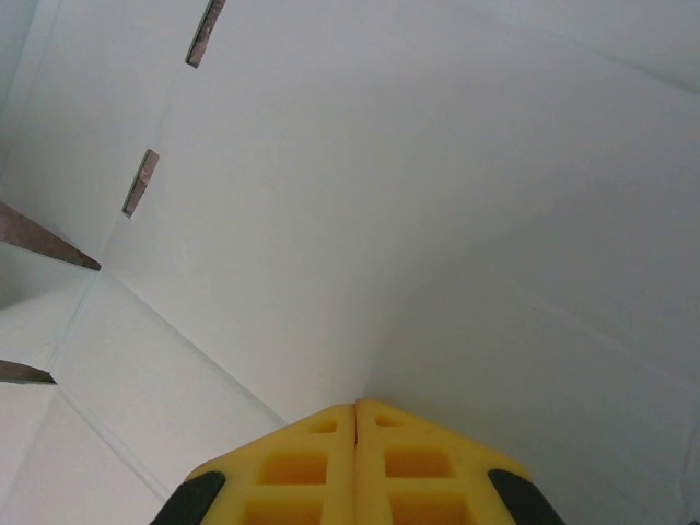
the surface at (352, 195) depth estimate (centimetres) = 9.6
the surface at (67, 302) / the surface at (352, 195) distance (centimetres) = 9.3
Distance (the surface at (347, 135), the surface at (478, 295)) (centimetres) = 4.5
